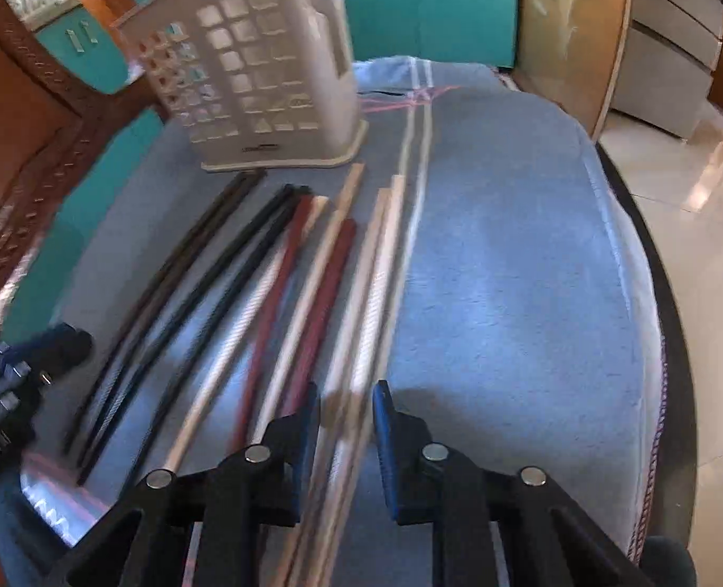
Q1. Please estimate how far point (x=249, y=570) lies from the pale chopsticks at pixel (x=379, y=284). Tell me briefly.
A1. The distance is about 13.7 centimetres.

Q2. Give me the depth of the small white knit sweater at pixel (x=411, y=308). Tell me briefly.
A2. I can't see the small white knit sweater here.

Q3. Need the closer of point (x=423, y=150) and the blue towel at pixel (x=509, y=284) to the camera. Tell me briefly.
A3. Closer: the blue towel at pixel (x=509, y=284)

